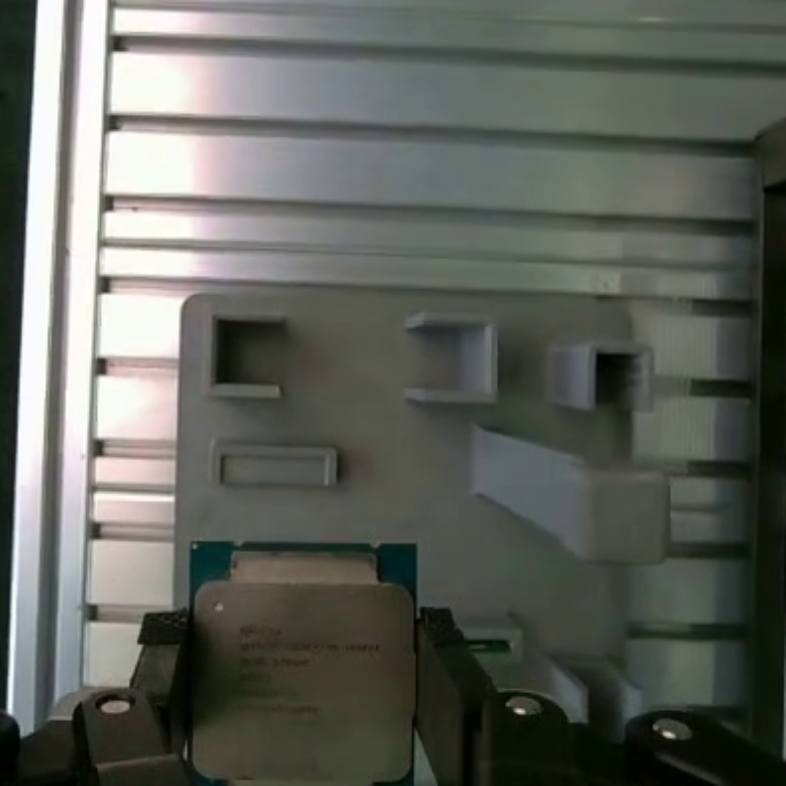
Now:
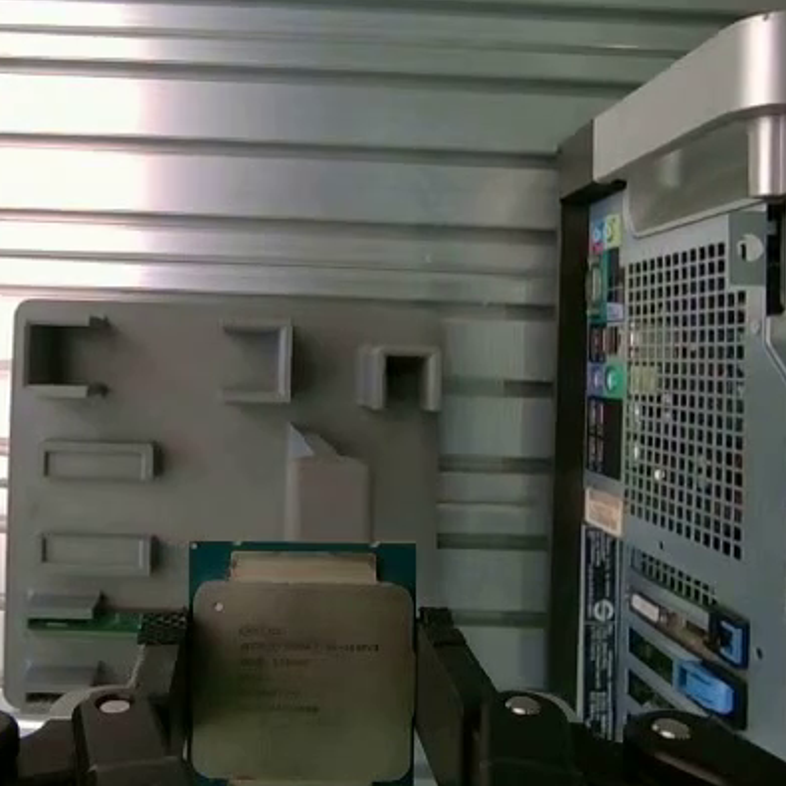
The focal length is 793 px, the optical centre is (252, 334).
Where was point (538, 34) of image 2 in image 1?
[730, 15]
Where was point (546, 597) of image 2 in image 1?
[747, 609]
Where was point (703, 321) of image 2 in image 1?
out of view
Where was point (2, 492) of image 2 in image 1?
[167, 499]
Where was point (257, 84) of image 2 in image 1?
[435, 66]
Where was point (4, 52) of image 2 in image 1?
[166, 31]
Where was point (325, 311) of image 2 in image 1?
[511, 306]
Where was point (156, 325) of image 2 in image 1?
[333, 320]
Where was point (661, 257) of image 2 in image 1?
out of view
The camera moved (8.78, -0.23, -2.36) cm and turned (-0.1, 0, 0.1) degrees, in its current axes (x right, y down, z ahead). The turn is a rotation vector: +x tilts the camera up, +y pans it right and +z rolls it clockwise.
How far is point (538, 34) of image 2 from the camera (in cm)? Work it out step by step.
Match in image 1: (730, 15)
Lens distortion: small
Without the rotation = (730, 15) rotated by (0.1, 0, -0.1) degrees = (730, 13)
Parallax in x = 730 − 538 = 192 px
Pixels from centre = 730 − 252 = 478 px
Depth = (focal length × move right − pixels from centre × move ahead) ÷ parallax = (793 × 8.78 − 478 × (-2.36)) ÷ 192 = (6962.54 − (-1128.08)) ÷ 192 = 8090.62 ÷ 192 = 42.1 cm
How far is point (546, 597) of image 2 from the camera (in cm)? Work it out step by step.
Match in image 1: (747, 609)
Lens distortion: small
Without the rotation = (747, 609) rotated by (0.1, 0, -0.1) degrees = (747, 607)
Parallax in x = 747 − 546 = 201 px
Pixels from centre = 747 − 252 = 495 px
Depth = (focal length × move right − pixels from centre × move ahead) ÷ parallax = (793 × 8.78 − 495 × (-2.36)) ÷ 201 = (6962.54 − (-1168.2)) ÷ 201 = 8130.74 ÷ 201 = 40.5 cm
